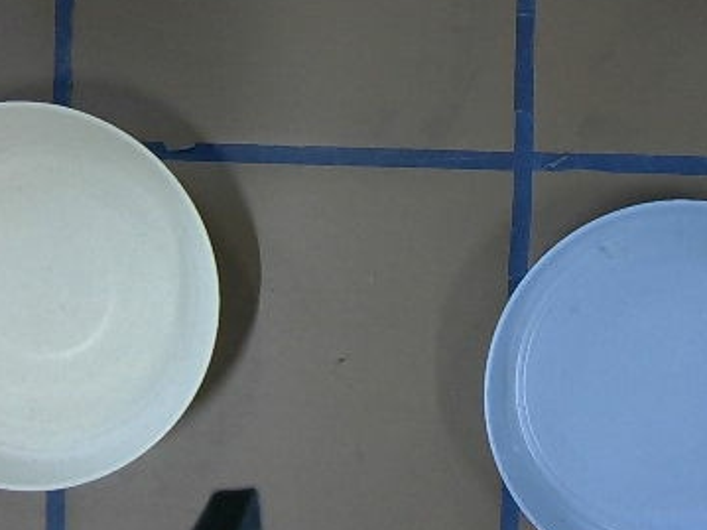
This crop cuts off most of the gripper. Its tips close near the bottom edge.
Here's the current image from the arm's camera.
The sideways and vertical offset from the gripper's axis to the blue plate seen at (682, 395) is 102 millimeters to the right and 96 millimeters down.
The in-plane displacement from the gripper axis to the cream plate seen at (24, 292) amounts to 250 millimeters to the left and 42 millimeters down.
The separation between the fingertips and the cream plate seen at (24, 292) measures 415 millimeters.
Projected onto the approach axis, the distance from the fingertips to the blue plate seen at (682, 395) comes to 322 millimeters.
